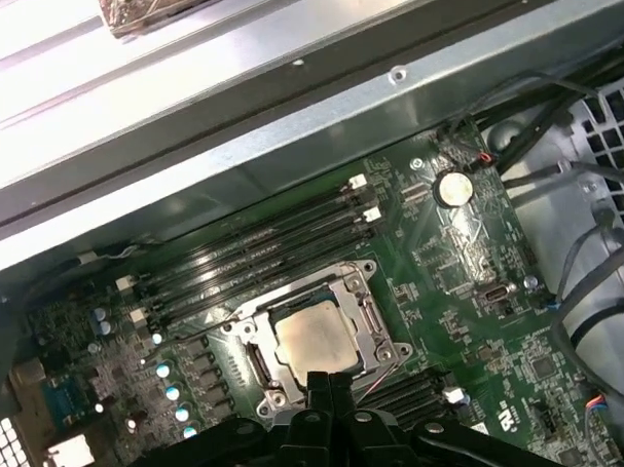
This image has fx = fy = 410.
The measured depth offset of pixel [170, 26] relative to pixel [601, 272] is 8 cm.
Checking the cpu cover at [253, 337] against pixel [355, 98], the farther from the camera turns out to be the cpu cover at [253, 337].
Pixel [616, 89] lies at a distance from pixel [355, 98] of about 20 cm.
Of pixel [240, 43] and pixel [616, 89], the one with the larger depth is pixel [240, 43].
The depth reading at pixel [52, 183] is 10 cm.
